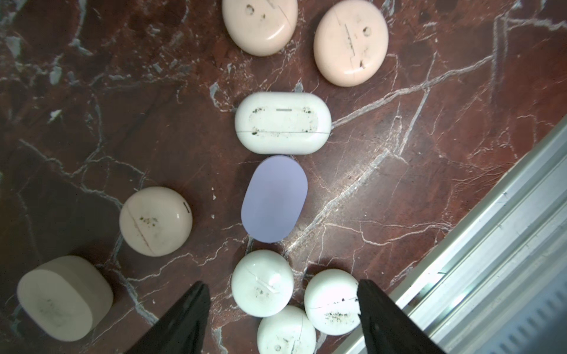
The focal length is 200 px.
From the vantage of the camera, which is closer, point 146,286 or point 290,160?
point 290,160

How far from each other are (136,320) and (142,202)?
0.112m

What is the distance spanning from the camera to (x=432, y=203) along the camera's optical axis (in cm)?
16.7

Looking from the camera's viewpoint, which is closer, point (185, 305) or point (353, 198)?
point (185, 305)

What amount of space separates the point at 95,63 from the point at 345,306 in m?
0.254

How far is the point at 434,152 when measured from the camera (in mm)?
161

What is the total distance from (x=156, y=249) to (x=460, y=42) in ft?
0.885

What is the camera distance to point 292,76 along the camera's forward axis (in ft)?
0.490

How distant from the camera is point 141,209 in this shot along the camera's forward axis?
140 mm

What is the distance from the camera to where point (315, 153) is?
6.24 inches

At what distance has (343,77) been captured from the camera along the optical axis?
0.134m

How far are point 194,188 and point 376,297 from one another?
0.140m

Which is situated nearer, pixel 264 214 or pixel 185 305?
pixel 185 305

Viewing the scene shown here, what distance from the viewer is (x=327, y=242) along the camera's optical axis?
17.0 centimetres

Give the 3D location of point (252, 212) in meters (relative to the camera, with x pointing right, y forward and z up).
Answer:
(-0.021, 0.138, -0.024)

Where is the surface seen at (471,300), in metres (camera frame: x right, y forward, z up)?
(0.170, 0.178, -0.105)

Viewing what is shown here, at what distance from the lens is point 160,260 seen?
168mm
